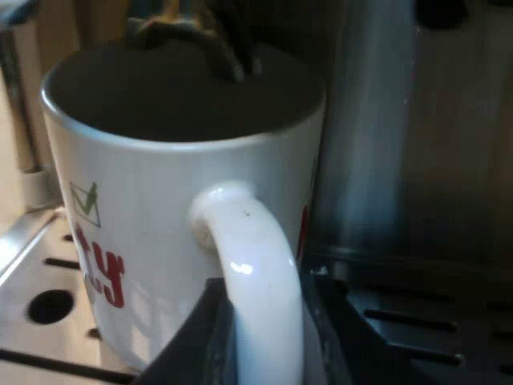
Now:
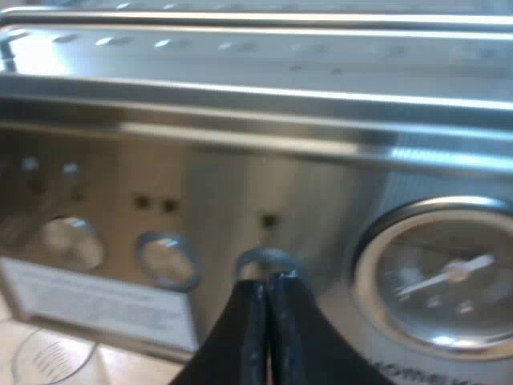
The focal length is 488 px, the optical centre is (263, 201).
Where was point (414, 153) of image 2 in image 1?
out of view
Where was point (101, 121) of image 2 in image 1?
out of view
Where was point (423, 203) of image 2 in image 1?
out of view
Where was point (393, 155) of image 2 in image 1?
out of view
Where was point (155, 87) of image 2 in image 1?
out of view
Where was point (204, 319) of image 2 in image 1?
out of view
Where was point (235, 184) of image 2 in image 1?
out of view
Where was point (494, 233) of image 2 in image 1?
out of view
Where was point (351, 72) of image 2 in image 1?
out of view
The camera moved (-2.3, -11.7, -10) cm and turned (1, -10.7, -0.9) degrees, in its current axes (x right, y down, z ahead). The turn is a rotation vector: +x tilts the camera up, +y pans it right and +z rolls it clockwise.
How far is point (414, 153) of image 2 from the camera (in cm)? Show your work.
Same point in image 1: out of view, so can't triangulate
Depth: about 9.5 cm
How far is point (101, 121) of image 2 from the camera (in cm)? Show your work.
Same point in image 1: out of view, so can't triangulate
Depth: about 11.6 cm
